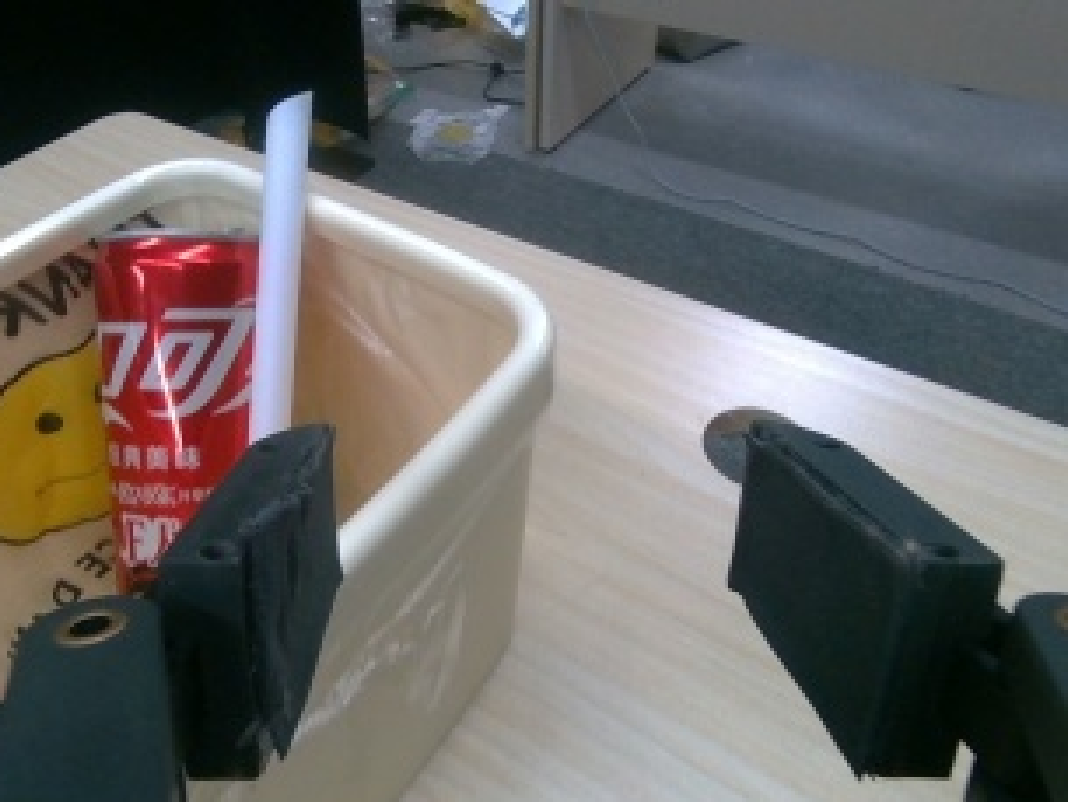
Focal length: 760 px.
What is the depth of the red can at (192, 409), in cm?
22.2
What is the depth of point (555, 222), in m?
1.576
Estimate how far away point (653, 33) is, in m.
1.973
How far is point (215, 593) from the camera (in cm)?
6.8
